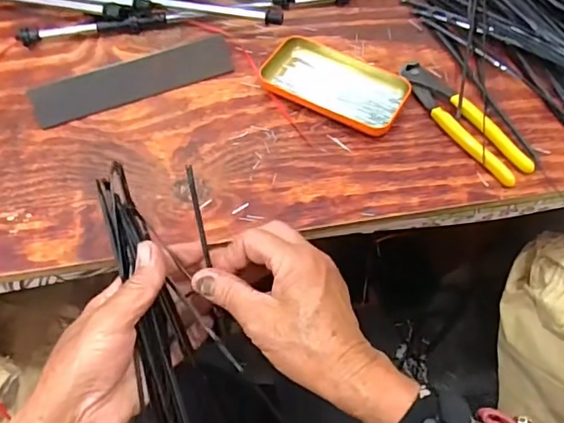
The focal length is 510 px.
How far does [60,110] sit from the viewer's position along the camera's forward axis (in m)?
0.516

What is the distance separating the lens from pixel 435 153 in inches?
19.54

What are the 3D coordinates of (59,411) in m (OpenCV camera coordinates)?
(-0.130, 0.117, 0.310)

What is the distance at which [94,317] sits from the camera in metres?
0.328

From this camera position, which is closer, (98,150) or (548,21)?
(98,150)

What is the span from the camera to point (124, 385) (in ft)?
1.132

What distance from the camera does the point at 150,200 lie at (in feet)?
1.544

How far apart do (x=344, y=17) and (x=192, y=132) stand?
0.795 feet

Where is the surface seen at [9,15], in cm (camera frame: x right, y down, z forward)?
(-31.8, -22.9, 62.5)

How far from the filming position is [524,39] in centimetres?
55.7

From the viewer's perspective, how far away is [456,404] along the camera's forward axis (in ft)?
0.982

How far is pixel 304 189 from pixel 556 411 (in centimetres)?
58.6

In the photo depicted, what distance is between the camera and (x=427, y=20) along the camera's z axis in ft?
1.965

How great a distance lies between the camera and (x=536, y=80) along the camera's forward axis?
543 mm

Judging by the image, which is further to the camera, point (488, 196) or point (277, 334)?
point (488, 196)

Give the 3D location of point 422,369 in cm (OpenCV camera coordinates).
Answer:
(31.3, 35.3, 112.4)

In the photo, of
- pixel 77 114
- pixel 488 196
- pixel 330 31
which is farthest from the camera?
pixel 330 31

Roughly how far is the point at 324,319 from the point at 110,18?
0.430 meters

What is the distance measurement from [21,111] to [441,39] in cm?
45.8

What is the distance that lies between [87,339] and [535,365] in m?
0.667

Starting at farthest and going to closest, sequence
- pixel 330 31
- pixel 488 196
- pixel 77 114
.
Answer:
1. pixel 330 31
2. pixel 77 114
3. pixel 488 196

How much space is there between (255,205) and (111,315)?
173 millimetres

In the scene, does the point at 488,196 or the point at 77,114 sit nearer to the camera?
the point at 488,196
